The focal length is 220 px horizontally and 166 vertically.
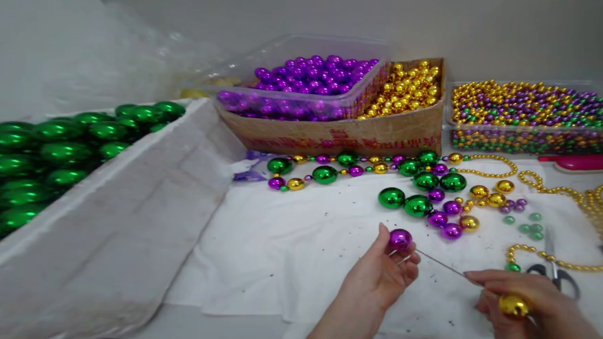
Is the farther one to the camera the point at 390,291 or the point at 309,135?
the point at 309,135

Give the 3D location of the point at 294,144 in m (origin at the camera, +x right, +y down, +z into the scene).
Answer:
(-0.015, -0.086, 0.618)

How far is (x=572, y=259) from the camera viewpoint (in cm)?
21.7

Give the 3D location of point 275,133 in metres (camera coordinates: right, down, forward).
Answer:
(-0.054, -0.114, 0.595)

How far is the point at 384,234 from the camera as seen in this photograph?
0.29 m

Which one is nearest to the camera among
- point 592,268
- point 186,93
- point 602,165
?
point 592,268

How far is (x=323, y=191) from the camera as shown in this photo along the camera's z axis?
53.9 centimetres

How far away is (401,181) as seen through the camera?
18.85 inches

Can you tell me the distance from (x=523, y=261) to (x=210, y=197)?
61.7 cm

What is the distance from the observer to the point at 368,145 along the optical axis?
0.52 meters

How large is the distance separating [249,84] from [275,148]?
1.067ft

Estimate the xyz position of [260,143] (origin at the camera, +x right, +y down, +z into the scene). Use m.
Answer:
(-0.099, -0.093, 0.688)

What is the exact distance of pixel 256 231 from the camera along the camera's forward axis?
51.0 cm

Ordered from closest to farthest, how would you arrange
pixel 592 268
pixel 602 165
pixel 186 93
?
pixel 592 268
pixel 602 165
pixel 186 93

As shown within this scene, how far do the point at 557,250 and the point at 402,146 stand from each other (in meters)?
0.40

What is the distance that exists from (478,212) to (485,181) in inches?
4.39

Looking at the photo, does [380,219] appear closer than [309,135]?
Yes

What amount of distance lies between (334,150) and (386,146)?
145 mm

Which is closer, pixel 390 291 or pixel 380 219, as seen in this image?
pixel 390 291

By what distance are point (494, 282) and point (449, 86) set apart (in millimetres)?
720

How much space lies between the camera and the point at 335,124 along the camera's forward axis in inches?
18.32

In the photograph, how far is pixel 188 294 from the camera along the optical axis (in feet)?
1.45

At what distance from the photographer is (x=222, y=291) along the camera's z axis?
422mm
